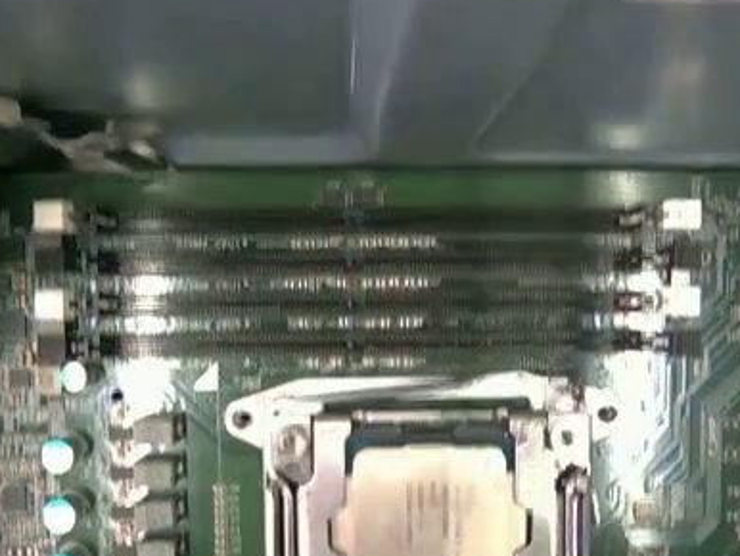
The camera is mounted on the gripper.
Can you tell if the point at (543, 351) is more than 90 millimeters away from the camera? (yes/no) Yes
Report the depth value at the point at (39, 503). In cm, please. 19.3 centimeters
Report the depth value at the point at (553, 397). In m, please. 0.195 meters
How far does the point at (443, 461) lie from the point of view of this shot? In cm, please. 18.8 centimeters
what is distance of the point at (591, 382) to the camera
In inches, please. 7.8 inches
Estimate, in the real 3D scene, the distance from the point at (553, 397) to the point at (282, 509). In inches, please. 3.0 inches
